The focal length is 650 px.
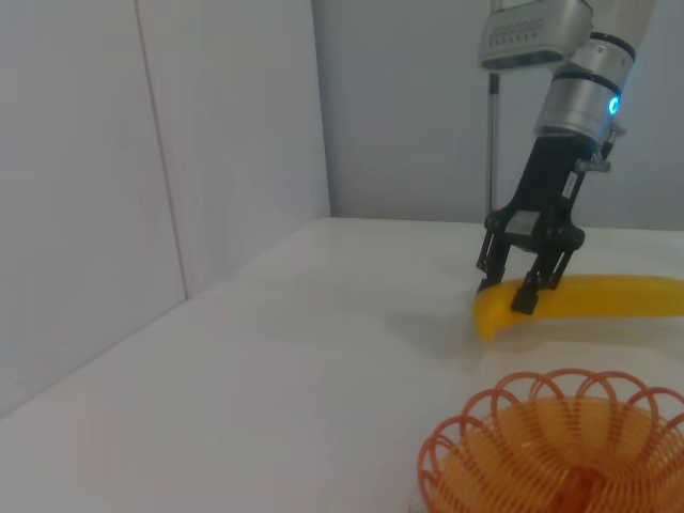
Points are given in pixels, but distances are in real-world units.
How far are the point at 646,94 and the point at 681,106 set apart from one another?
41 millimetres

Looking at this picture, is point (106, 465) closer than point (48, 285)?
Yes

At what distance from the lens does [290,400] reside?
479 mm

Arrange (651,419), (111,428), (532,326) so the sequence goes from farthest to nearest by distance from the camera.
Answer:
(532,326)
(111,428)
(651,419)

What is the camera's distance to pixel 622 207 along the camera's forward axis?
81.6 cm

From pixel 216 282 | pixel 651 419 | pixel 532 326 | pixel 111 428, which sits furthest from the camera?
pixel 216 282

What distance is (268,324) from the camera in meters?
0.609

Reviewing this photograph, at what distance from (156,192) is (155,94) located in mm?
91

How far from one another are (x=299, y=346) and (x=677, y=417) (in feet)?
0.949

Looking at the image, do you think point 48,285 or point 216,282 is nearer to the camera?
point 48,285

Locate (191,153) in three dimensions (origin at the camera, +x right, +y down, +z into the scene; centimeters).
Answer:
(-14.6, -10.8, 66.5)

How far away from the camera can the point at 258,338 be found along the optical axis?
581mm

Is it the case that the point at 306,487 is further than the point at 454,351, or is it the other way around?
the point at 454,351

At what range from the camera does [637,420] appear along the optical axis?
38.2cm

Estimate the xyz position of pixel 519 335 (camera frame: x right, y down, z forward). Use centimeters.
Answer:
(15.4, 6.3, 54.4)

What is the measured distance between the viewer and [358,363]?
1.714 ft

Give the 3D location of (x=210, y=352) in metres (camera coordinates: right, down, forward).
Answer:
(-0.108, 0.080, 0.564)

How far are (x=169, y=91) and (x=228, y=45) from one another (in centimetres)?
11.2

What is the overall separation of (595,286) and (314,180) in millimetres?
475

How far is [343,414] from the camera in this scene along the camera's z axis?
0.456 metres

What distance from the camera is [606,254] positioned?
2.307ft

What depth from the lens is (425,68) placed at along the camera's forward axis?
0.837 meters

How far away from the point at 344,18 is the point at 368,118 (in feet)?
0.428
